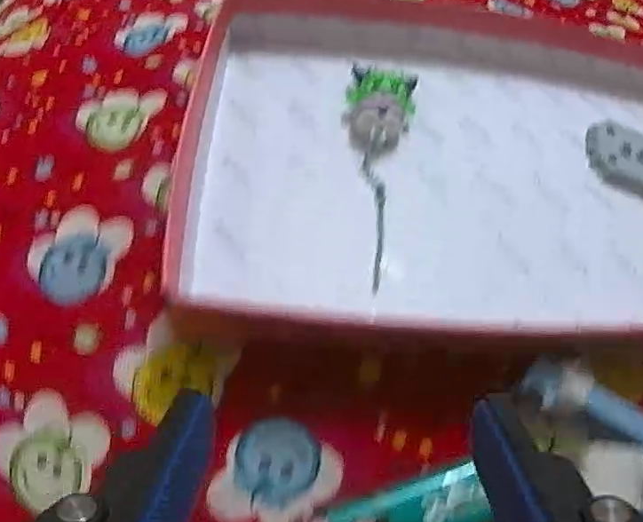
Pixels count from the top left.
Range to the keychain @ [380, 119], in m? Use a full sentence. Looking through the camera, the keychain @ [380, 119] is about 0.219 meters away.
what depth is the point at [641, 219] at
(in m) Use a full sentence. Along the camera's viewing axis, the point at [641, 219] is 0.220 meters out.
Please give distance of the point at [641, 219] from the keychain @ [380, 119]. (in m) Use a full sentence. The estimated distance from the keychain @ [380, 119] to the point at [641, 219] is 0.129 meters.
does the point at [173, 499] exceed 0.2 meters in distance from the camera
Answer yes or no. No.
I want to know how far the point at [17, 230] is from the camera. (in m) Use a full sentence. The range from the camera to the point at [17, 230] is 0.188 meters.
does the point at [524, 179] sit closer to the lens than the point at [2, 31] does
Answer yes or no. Yes.
